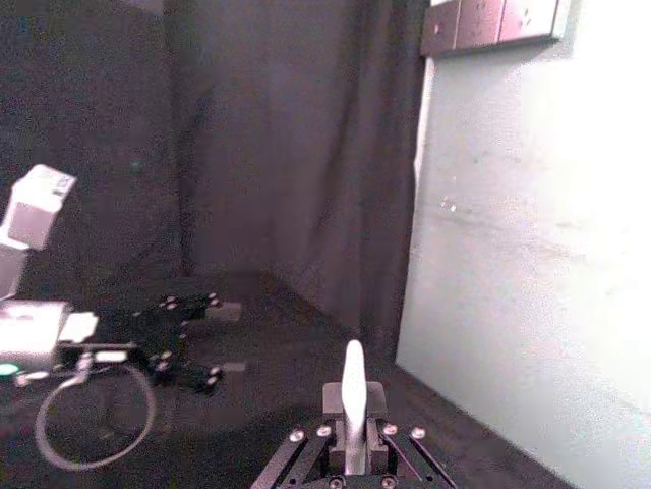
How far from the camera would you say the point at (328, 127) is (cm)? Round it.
82 centimeters

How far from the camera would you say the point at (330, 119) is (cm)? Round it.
82 centimeters

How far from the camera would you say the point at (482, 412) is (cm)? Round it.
80 centimeters

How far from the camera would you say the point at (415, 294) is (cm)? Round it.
92 centimeters

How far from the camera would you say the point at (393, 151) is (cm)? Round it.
84 centimeters

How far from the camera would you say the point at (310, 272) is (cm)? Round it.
91 centimeters

